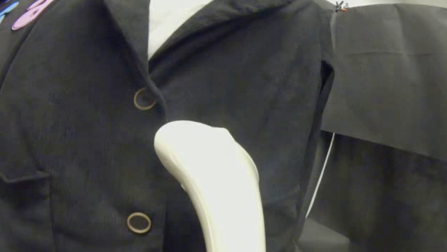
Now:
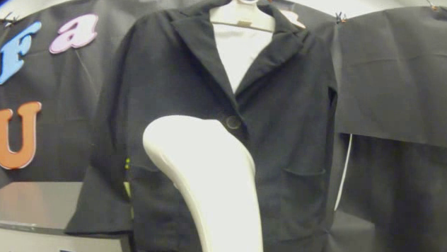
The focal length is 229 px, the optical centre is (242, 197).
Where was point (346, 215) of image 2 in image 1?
[319, 227]
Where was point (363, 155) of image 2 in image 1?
[345, 158]
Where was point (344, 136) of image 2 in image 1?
[324, 135]
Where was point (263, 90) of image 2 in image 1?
[212, 48]
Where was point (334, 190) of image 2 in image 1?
[308, 197]
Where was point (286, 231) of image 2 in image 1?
out of view
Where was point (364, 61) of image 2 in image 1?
[362, 51]
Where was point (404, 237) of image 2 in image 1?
out of view
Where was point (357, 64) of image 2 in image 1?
[352, 54]
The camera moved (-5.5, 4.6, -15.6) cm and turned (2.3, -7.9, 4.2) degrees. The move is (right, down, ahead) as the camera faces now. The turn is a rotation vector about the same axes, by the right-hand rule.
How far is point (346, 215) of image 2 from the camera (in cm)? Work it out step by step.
Same point in image 1: (319, 227)
Lens distortion: too large to triangulate
Depth by eye ≈ 102.3 cm
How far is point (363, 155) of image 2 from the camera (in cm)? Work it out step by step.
Same point in image 1: (345, 158)
Lens distortion: too large to triangulate
Depth by eye ≈ 87.7 cm
